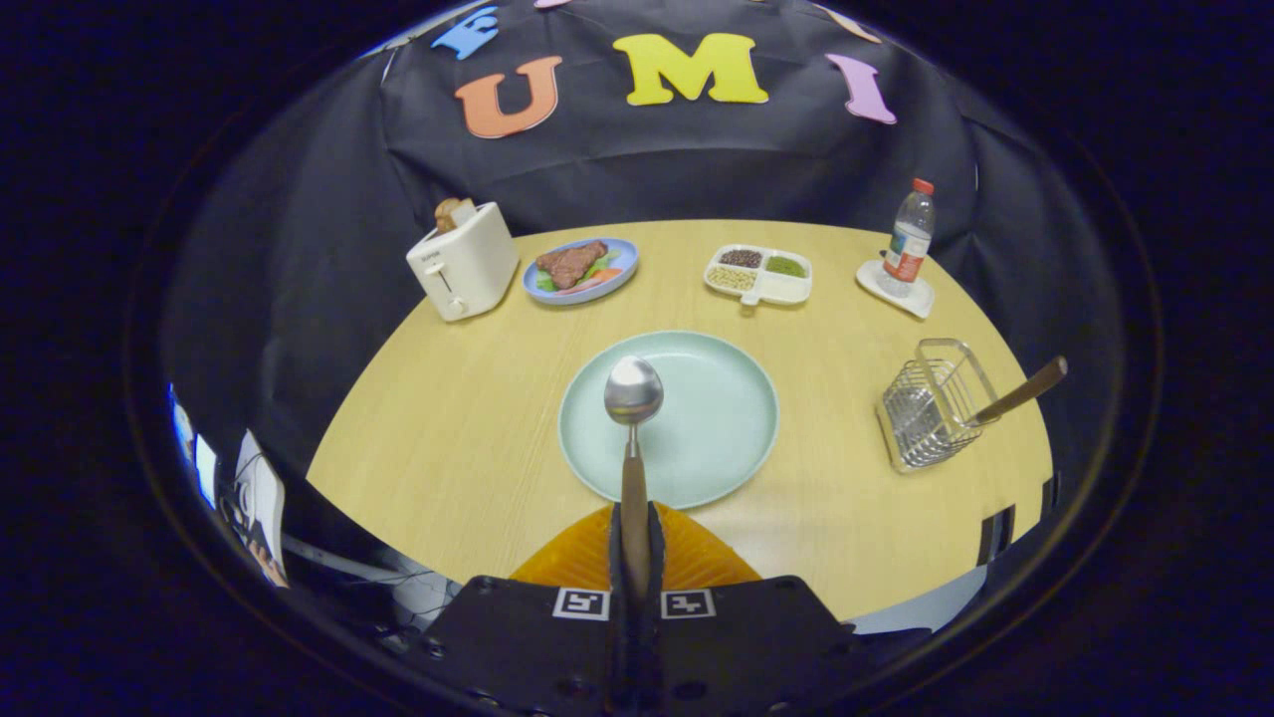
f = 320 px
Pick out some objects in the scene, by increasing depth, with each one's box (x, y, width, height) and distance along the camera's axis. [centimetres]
light green plate: [558, 332, 221, 177]; 29.3 cm
white small tray: [703, 244, 109, 62]; 43.1 cm
white toaster: [406, 202, 113, 120]; 44.7 cm
steak: [536, 240, 72, 50]; 53.3 cm
blue oval plate: [523, 237, 115, 69]; 54.9 cm

